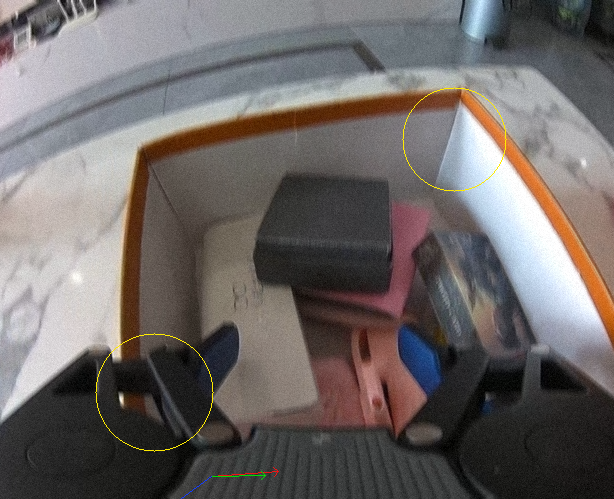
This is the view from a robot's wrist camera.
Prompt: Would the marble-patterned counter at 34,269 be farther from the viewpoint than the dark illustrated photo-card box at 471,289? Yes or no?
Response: Yes.

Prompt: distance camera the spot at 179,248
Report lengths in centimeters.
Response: ~22.1 cm.

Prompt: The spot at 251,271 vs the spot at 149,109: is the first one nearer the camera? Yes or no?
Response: Yes.

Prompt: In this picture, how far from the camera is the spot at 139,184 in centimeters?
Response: ~17.5 cm.

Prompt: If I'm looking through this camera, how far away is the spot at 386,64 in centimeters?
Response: ~114.3 cm.

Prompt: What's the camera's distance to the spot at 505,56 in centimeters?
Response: ~122.0 cm.

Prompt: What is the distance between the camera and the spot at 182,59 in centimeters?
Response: ~125.7 cm.

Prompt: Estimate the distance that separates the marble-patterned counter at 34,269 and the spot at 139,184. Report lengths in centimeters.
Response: ~22.1 cm.

